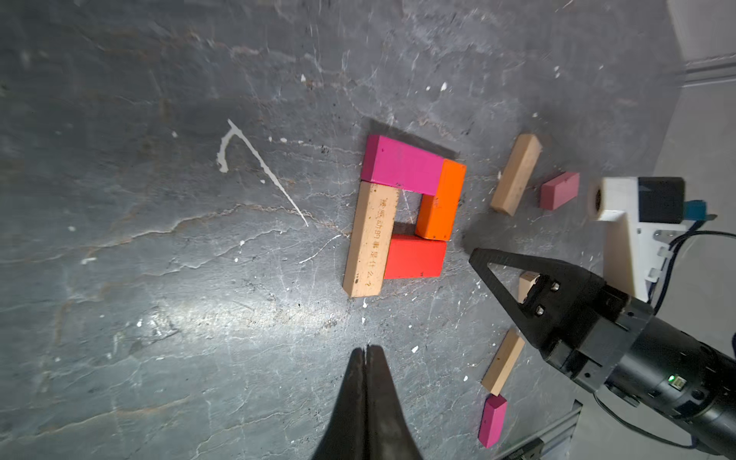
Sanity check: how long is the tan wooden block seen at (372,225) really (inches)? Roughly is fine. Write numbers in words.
three inches
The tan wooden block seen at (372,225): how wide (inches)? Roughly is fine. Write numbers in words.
one inch
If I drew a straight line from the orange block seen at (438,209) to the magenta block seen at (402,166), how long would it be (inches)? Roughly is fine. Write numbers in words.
two inches
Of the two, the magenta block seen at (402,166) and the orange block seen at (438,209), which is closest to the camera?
the magenta block
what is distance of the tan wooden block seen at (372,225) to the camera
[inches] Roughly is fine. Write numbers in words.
seven inches
